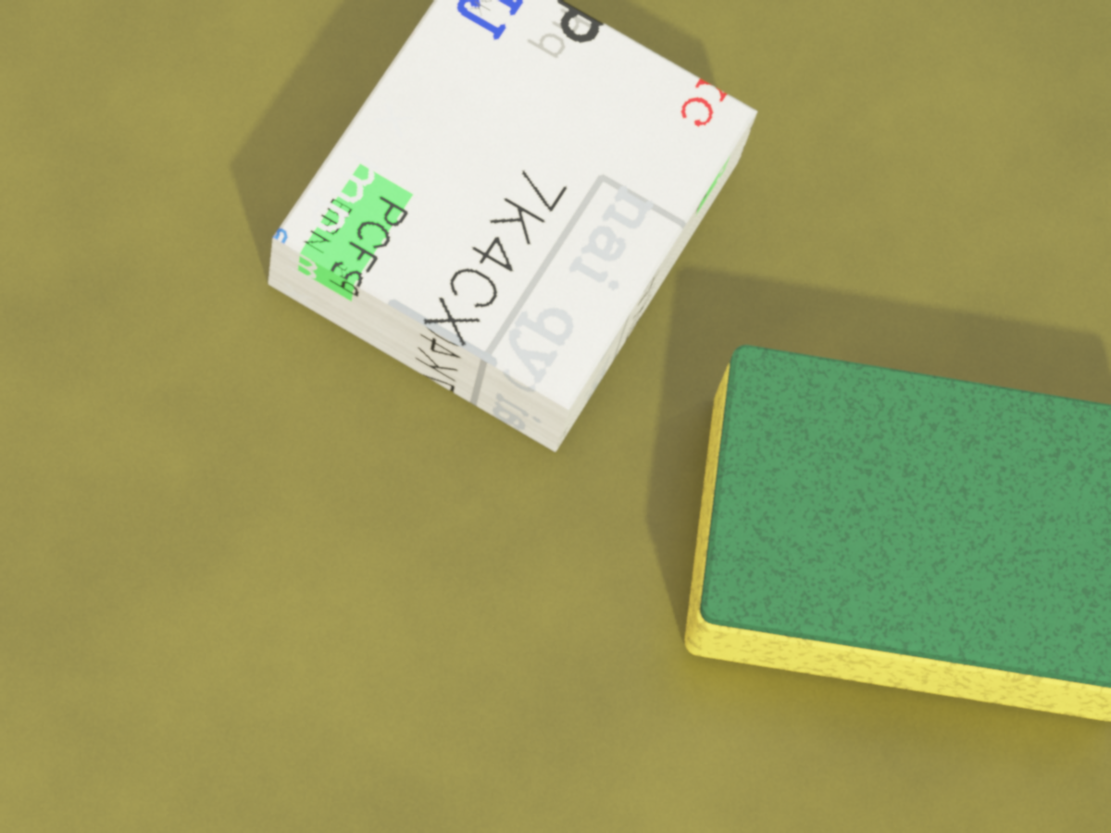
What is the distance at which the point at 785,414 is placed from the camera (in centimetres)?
79.1

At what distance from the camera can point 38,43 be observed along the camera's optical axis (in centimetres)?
83.4

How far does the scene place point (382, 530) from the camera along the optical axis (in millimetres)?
802

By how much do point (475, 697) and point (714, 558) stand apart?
0.198ft

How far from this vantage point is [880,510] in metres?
0.785

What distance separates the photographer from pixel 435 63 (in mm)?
813

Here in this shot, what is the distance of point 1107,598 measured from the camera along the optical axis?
78.4 centimetres

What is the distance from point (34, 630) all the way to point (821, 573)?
6.58 inches

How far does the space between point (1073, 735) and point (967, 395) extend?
7.7 centimetres

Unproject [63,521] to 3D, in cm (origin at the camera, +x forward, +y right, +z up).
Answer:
(79.4, -10.6, -2.3)

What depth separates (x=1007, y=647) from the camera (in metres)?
0.777

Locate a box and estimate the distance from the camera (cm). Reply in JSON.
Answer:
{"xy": [510, 204], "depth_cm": 80.3}

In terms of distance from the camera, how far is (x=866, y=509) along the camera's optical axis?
785 mm

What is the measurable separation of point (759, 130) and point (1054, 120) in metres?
0.069

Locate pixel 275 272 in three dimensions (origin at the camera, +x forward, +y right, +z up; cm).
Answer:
(81.0, -6.1, 3.2)
